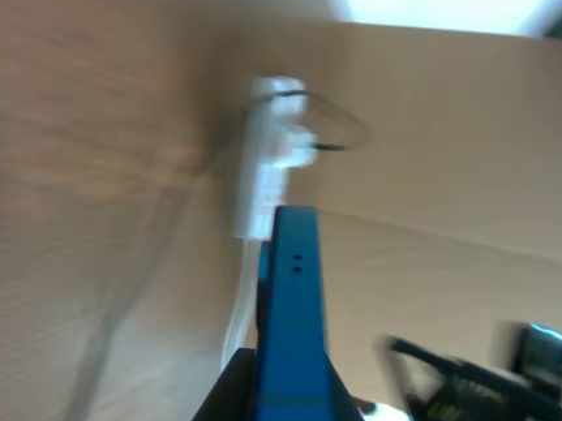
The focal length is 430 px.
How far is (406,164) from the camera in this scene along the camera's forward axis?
0.880 meters

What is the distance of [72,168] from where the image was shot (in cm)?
25.0

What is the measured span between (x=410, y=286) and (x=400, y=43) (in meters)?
0.504

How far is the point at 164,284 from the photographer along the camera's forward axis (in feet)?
1.257

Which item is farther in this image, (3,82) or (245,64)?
(245,64)

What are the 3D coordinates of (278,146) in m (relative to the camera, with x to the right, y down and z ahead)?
(-0.003, -0.078, 0.521)

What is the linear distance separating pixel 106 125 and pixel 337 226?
711 millimetres

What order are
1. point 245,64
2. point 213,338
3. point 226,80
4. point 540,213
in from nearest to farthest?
1. point 226,80
2. point 245,64
3. point 213,338
4. point 540,213

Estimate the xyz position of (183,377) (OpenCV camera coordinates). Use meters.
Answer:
(-0.108, 0.184, 0.463)

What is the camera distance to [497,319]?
0.840m

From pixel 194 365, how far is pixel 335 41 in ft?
2.029

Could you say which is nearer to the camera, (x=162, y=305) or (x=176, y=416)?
(x=162, y=305)

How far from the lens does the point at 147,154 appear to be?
0.319 m

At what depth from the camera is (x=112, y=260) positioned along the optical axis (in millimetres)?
304

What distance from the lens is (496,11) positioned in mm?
724

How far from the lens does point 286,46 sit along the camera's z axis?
0.556 metres

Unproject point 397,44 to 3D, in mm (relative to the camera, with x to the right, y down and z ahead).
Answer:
(240, -341, 877)

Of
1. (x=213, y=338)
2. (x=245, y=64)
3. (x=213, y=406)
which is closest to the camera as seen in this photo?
(x=213, y=406)

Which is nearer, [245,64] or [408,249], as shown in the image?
[245,64]

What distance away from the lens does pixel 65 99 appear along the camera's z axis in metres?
0.236

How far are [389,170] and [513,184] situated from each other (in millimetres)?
238

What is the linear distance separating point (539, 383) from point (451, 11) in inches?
26.41

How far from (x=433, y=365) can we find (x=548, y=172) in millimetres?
617
